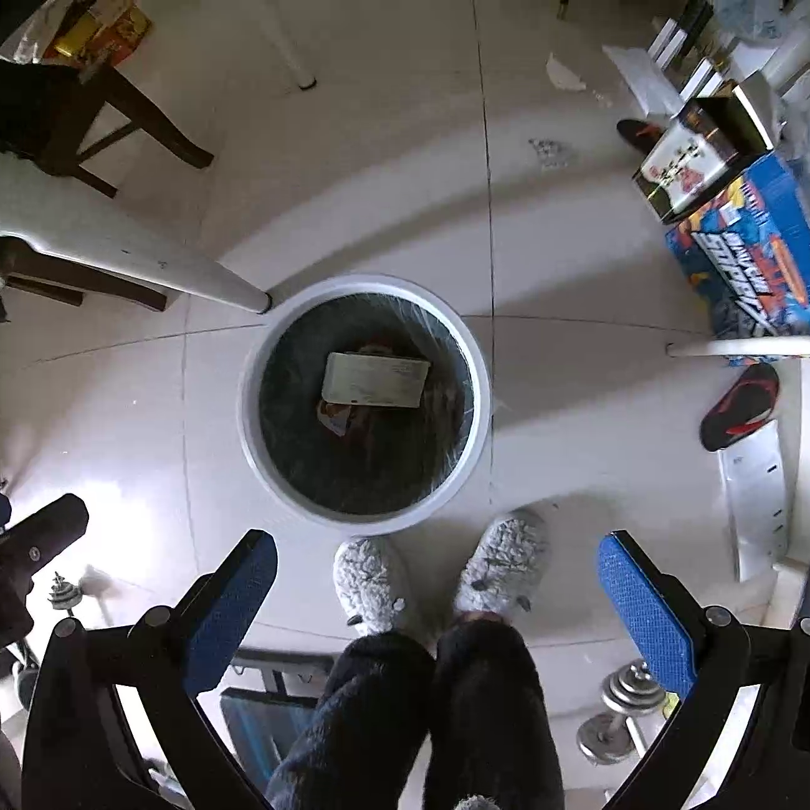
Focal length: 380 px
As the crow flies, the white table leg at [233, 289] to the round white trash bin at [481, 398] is 417 millimetres.
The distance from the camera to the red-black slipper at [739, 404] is 548 millimetres.
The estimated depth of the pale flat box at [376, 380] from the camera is 493 millimetres.
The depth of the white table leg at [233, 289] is 482 millimetres.
